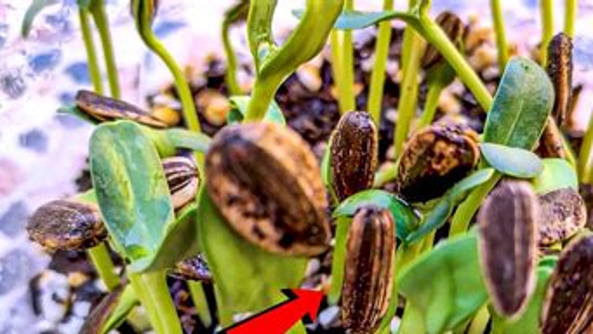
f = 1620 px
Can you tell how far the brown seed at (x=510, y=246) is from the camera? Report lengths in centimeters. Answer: 12.7
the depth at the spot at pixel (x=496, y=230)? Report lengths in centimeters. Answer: 12.7
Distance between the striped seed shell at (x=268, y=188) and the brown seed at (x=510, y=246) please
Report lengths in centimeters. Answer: 1.9
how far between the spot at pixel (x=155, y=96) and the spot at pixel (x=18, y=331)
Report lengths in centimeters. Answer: 5.4
